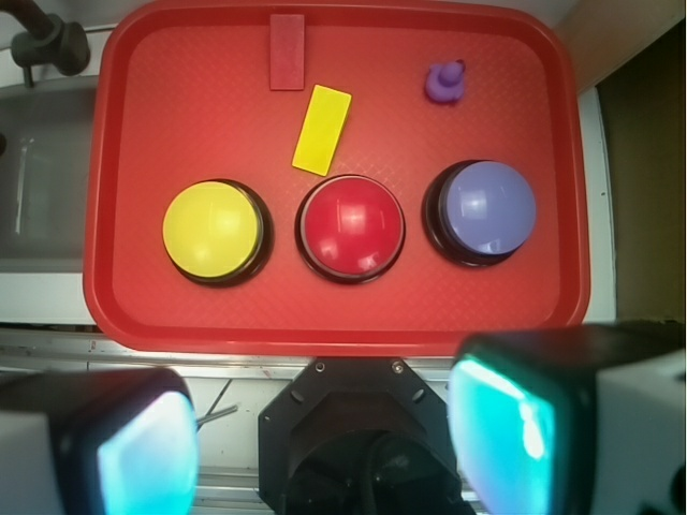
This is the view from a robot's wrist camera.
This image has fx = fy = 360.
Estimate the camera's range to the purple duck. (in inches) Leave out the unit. 11.2
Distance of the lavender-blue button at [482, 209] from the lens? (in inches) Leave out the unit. 10.3
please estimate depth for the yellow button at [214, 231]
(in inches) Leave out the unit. 10.3
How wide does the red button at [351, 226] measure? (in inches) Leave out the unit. 3.2
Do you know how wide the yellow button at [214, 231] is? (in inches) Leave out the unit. 2.9
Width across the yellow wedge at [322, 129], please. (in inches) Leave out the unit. 1.2
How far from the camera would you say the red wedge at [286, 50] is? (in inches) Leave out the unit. 11.6
